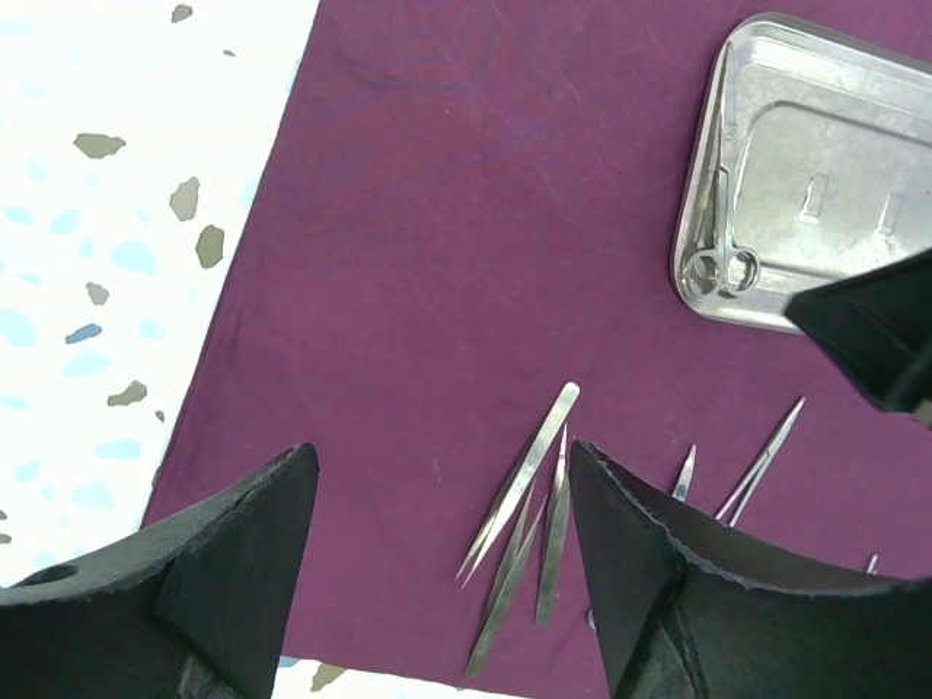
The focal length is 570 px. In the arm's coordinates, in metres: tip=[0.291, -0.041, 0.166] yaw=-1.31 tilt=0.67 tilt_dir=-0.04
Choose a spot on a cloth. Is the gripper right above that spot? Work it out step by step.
Cloth: pixel (455, 254)
Where the gripper would land: (388, 343)
Error right in the picture ≈ 0.035 m
Error up in the picture ≈ 0.046 m
Picture right, in the arm's axes = (cos(yaw), sin(yaw)) = (cos(-1.31), sin(-1.31)) = (0.258, -0.966)
Picture up, in the arm's axes = (-sin(yaw), cos(yaw)) = (0.966, 0.258)
Move = error right × picture right + error up × picture up = 0.035 × (0.258, -0.966) + 0.046 × (0.966, 0.258) = (0.053, -0.022) m
Target = tip + move = (0.291, -0.041) + (0.053, -0.022) = (0.344, -0.063) m
Length of the move = √(0.053² + (-0.022)²) = 0.057 m
Lined up (within 0.02 m)? 0.057 ≥ 0.02, so no
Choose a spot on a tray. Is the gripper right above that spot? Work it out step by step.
Tray: pixel (833, 109)
Where the gripper would land: (388, 343)
Error right in the picture ≈ 0.260 m
Error up in the picture ≈ 0.129 m
Picture right, in the arm's axes = (cos(yaw), sin(yaw)) = (cos(-1.31), sin(-1.31)) = (0.258, -0.966)
Picture up, in the arm's axes = (-sin(yaw), cos(yaw)) = (0.966, 0.258)
Move = error right × picture right + error up × picture up = 0.260 × (0.258, -0.966) + 0.129 × (0.966, 0.258) = (0.192, -0.218) m
Target = tip + move = (0.291, -0.041) + (0.192, -0.218) = (0.483, -0.259) m
Length of the move = √(0.192² + (-0.218)²) = 0.290 m
Lined up (within 0.02 m)? 0.290 ≥ 0.02, so no
